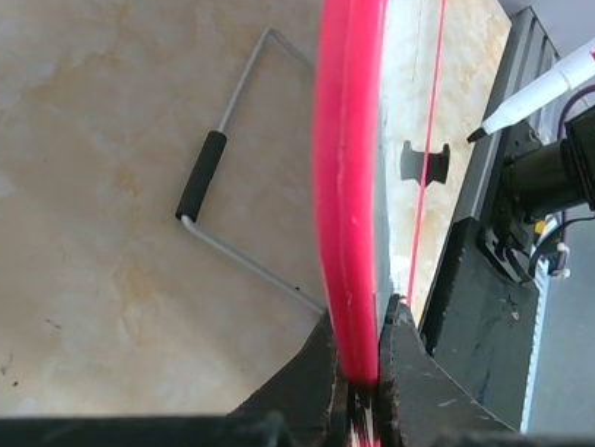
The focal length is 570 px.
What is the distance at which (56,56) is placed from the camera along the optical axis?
267 mm

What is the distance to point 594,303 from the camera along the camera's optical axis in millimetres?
602

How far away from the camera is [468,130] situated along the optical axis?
51.7 cm

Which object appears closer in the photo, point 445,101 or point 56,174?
point 56,174

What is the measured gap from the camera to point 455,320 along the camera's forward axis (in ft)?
1.36

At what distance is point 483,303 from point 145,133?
29.3 centimetres

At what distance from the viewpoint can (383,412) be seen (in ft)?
0.26

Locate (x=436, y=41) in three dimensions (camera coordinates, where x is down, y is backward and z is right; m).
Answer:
(-0.166, -0.516, 0.127)

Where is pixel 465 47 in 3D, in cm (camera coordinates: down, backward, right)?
(-17.5, -55.8, 16.7)

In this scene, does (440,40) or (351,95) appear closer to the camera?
(351,95)

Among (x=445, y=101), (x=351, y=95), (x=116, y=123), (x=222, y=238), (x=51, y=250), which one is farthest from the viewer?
(x=445, y=101)

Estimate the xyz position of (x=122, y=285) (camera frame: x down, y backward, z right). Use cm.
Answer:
(2.7, -25.8, -7.6)

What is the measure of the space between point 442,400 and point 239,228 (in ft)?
0.77

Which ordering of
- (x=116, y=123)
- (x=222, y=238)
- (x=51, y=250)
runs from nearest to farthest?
(x=51, y=250)
(x=116, y=123)
(x=222, y=238)

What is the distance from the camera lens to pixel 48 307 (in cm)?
23.5

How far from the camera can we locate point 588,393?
53.3 cm

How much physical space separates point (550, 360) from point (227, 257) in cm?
35.0

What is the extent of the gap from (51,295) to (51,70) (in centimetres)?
10.0

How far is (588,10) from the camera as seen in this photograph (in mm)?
696

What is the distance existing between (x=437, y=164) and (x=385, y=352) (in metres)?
0.36

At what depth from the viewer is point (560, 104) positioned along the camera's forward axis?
69.6 centimetres

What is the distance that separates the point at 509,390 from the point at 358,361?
394 millimetres

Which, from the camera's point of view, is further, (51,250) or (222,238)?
(222,238)
